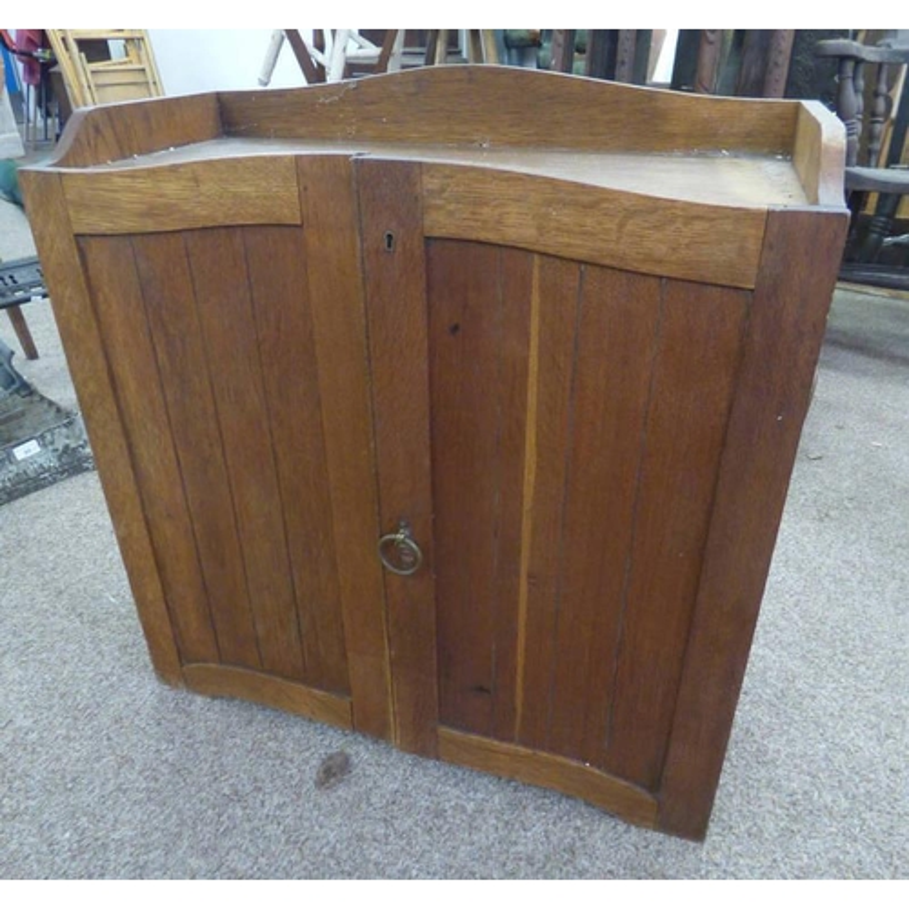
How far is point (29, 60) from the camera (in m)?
4.85
